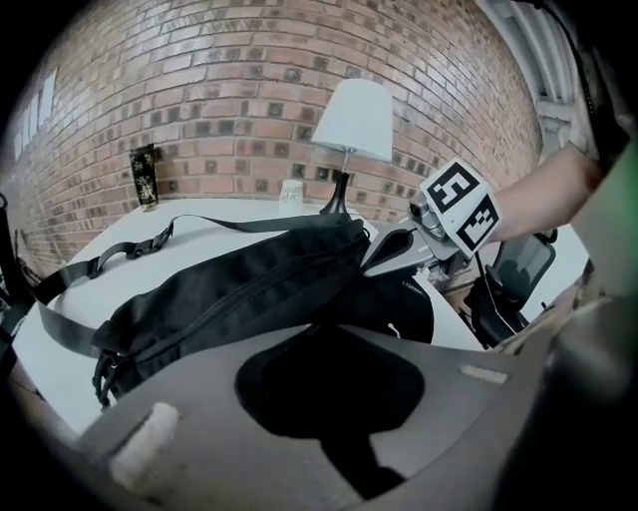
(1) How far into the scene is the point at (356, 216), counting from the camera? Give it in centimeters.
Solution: 50.8
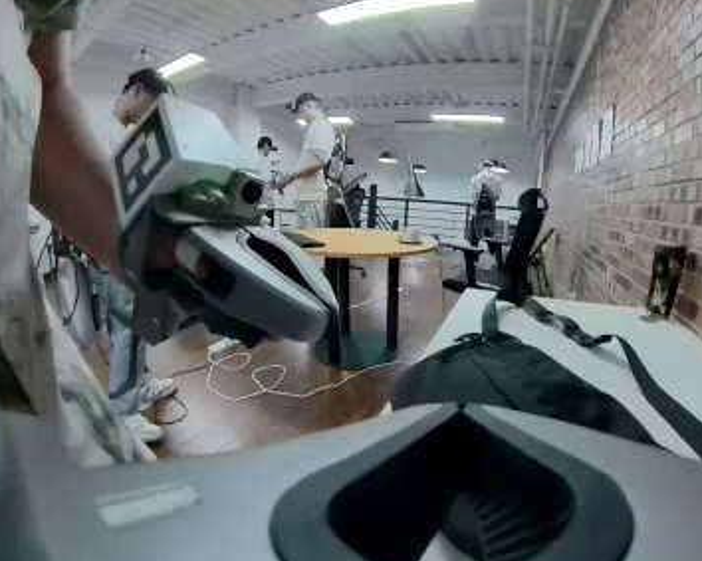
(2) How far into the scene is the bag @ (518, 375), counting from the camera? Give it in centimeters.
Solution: 30.7
